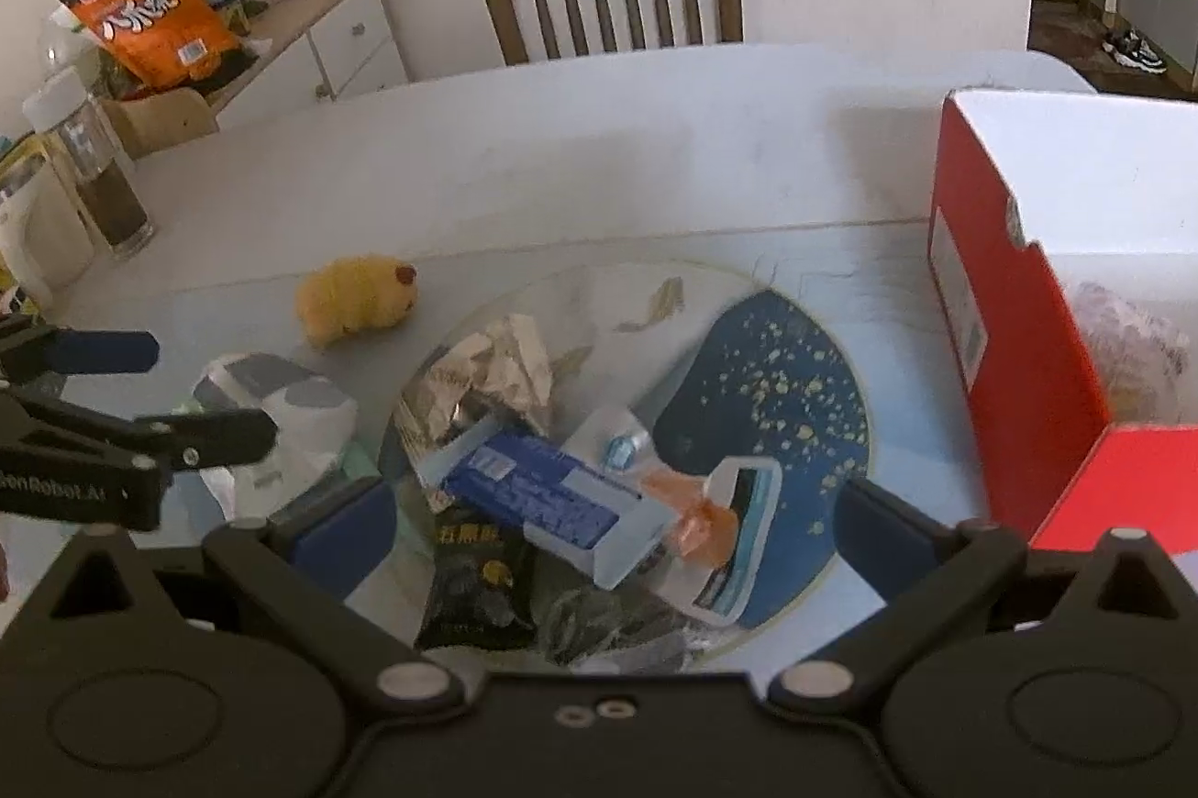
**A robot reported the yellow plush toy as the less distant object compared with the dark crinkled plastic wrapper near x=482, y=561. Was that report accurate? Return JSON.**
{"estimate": "no"}

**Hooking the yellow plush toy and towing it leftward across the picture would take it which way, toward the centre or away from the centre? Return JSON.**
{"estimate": "away from the centre"}

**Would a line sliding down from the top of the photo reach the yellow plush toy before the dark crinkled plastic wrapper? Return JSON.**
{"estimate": "yes"}

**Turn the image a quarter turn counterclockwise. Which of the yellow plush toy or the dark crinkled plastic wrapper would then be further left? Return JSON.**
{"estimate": "the yellow plush toy"}

